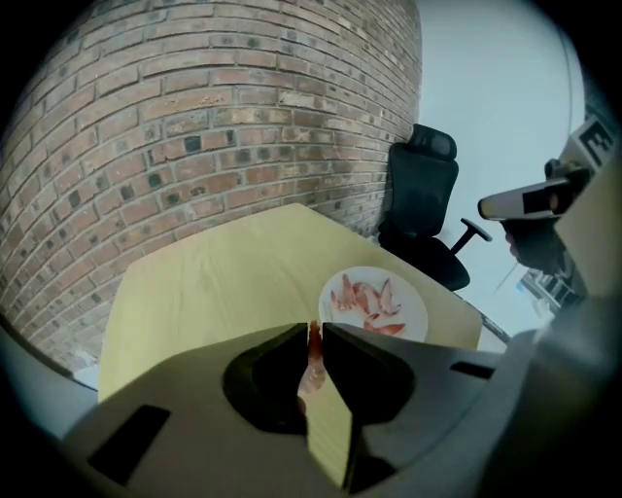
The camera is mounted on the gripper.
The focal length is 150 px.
Query: camera to the shrimp plate at [374, 302] distance pls
A) 0.197 m
B) 0.874 m
C) 0.093 m
D) 0.415 m
Result: A
Query: Which of these two is further from the camera: point [209, 273], point [397, 153]?
A) point [397, 153]
B) point [209, 273]
Result: A
Query: Would point [426, 279] be farther from the viewpoint than point [421, 204]?
A) No
B) Yes
Result: A
Query: depth of point [291, 273]
A) 0.254 m
B) 0.129 m
Result: A
Query: Compute the norm of the vector from the shrimp plate at [374, 302] to point [236, 268].
A) 0.397 m
B) 0.634 m
C) 0.249 m
D) 0.156 m
Result: C
Query: Which has the larger distance to the camera, point [259, 118] or point [236, 268]?
A) point [236, 268]
B) point [259, 118]
Result: B
